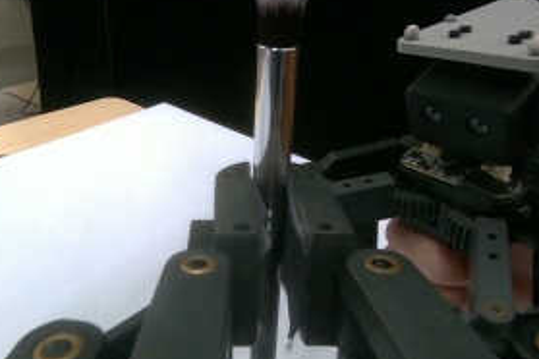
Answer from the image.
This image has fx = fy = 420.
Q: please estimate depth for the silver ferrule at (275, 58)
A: 0.08 m
